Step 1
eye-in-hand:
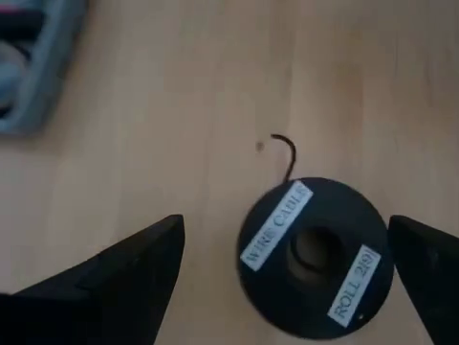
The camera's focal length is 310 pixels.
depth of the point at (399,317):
0.148 metres
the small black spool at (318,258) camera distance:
0.130 metres
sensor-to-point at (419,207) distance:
0.160 metres
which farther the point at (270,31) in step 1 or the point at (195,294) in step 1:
the point at (270,31) in step 1
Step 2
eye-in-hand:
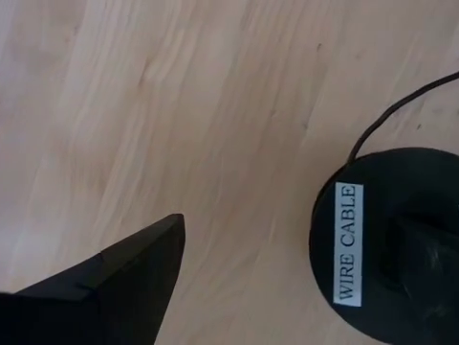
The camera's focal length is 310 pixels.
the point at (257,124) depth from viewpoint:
0.143 metres
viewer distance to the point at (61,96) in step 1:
0.192 metres
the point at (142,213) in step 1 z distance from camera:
0.172 metres
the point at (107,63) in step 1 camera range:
0.195 metres
